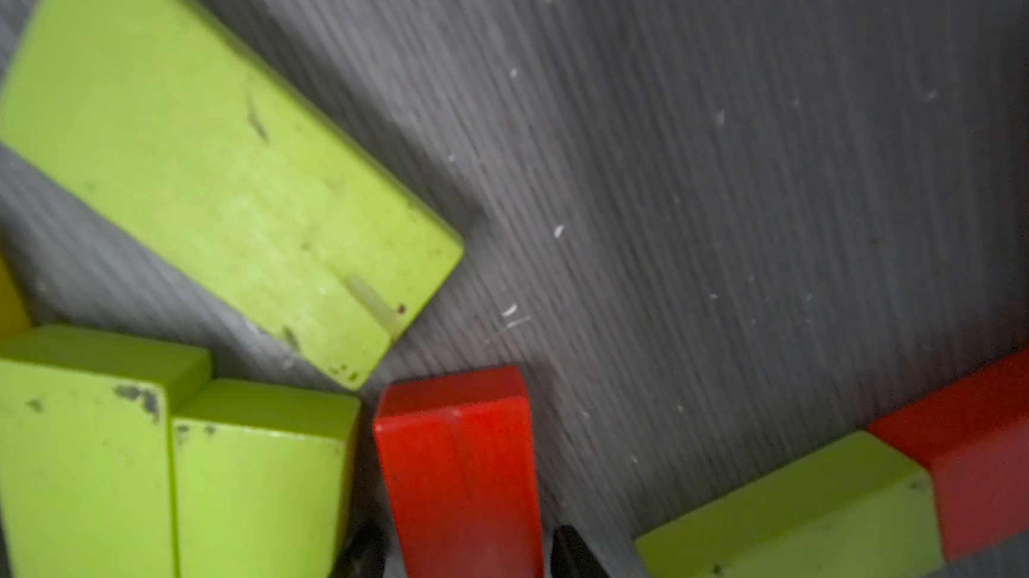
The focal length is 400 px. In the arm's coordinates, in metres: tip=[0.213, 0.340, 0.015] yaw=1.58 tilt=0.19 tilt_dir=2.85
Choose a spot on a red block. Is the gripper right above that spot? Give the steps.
Red block: pixel (460, 483)
Spot straight below the gripper: (475, 545)
Error right in the image ≈ -0.004 m
Error up in the image ≈ 0.027 m
Image right, in the arm's axes = (cos(yaw), sin(yaw)) = (cos(1.58), sin(1.58)) = (-0.009, 1.000)
Image up, in the arm's axes = (-sin(yaw), cos(yaw)) = (-1.000, -0.009)
Move = error right · image right + error up · image up = -0.004 · (-0.009, 1.000) + 0.027 · (-1.000, -0.009) = (-0.027, -0.004) m
Goal = tip + move = (0.213, 0.340) + (-0.027, -0.004) = (0.186, 0.336) m
Distance to move = √((-0.027)² + (-0.004)²) = 0.027 m
Lined up (within 0.02 m)? 0.027 ≥ 0.02, so no
